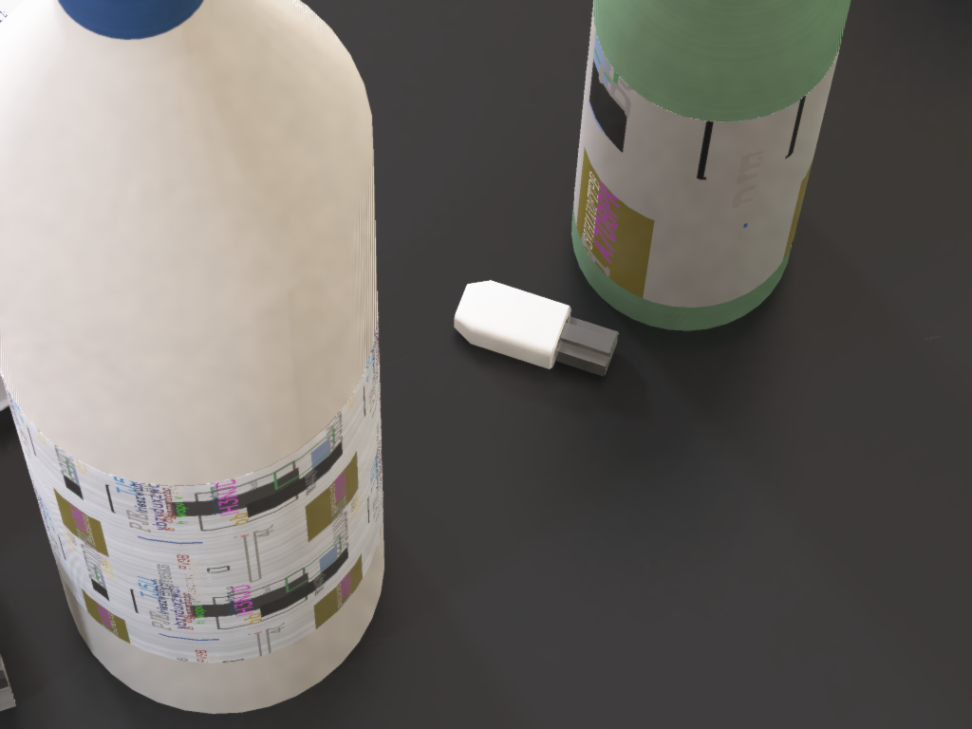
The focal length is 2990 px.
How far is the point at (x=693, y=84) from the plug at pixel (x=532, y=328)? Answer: 128 mm.
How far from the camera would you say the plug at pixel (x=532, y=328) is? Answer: 841 mm.
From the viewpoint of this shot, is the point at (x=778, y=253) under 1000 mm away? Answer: Yes.
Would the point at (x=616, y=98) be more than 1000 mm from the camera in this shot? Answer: No.
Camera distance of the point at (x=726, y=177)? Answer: 774 mm.
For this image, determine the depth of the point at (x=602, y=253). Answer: 837 mm.
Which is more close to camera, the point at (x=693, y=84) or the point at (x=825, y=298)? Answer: The point at (x=693, y=84).
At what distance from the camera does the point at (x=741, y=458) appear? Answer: 838 mm.
